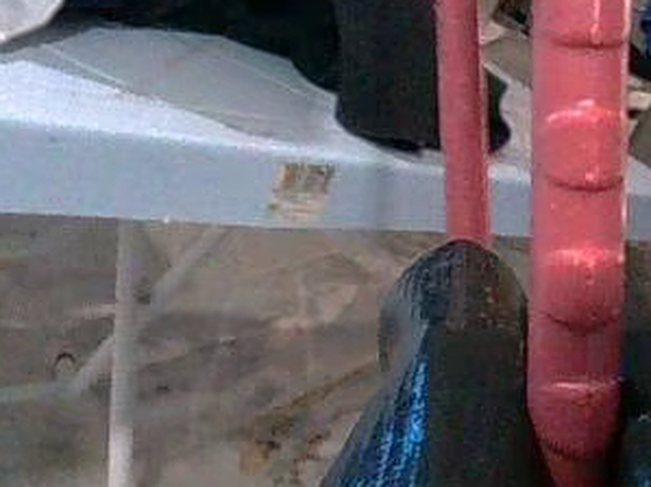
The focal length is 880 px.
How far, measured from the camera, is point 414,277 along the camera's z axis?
0.278ft

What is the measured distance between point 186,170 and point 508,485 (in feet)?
1.196

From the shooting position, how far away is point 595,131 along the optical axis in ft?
0.205

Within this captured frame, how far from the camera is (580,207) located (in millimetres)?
62

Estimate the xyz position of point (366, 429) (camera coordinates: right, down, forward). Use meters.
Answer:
(0.003, 0.014, 0.065)

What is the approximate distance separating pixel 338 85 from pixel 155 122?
0.131 metres

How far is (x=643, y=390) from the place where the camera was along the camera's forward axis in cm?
6.3

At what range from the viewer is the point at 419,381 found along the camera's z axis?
65 mm

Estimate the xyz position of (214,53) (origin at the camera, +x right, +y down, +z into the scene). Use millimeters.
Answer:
(-60, -106, 505)

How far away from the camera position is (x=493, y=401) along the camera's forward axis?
2.49 inches

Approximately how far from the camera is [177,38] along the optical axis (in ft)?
1.648

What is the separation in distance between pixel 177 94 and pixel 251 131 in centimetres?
3.9

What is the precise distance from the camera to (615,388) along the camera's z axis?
6.4 cm

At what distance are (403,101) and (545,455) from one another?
44.0cm

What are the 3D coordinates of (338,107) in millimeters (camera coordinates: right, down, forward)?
(9, -74, 483)

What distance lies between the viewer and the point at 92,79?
0.406 m
